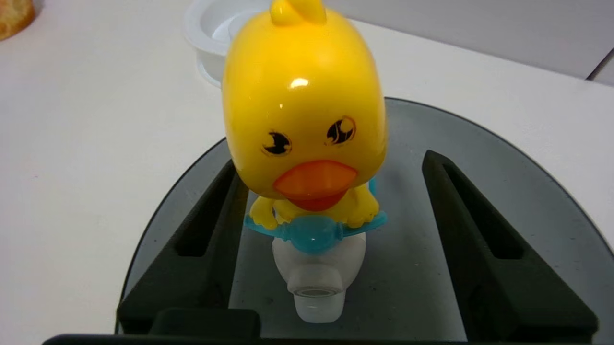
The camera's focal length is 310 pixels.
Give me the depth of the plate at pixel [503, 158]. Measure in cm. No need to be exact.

19 cm

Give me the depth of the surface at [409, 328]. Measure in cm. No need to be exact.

16 cm

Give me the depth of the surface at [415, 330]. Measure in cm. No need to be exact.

15 cm

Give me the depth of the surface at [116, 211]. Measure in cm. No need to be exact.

22 cm

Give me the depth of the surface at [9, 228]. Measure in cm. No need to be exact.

21 cm

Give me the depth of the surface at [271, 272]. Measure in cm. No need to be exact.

18 cm

